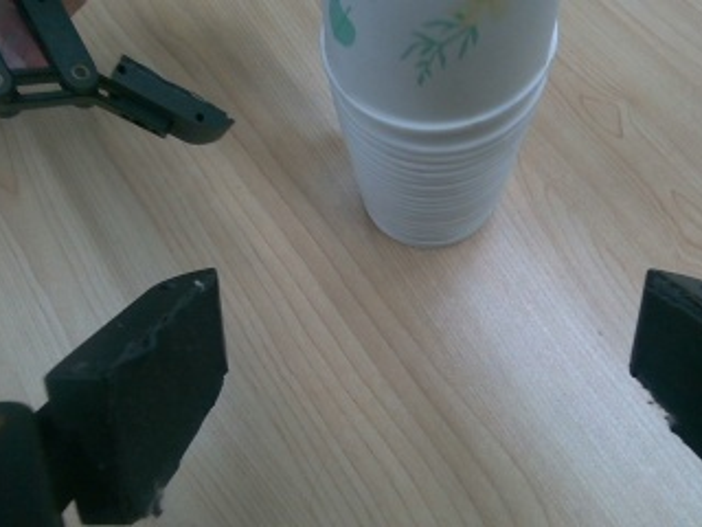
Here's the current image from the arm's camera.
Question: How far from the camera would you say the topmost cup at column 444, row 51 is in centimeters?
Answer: 11.3 centimetres

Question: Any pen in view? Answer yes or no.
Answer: no

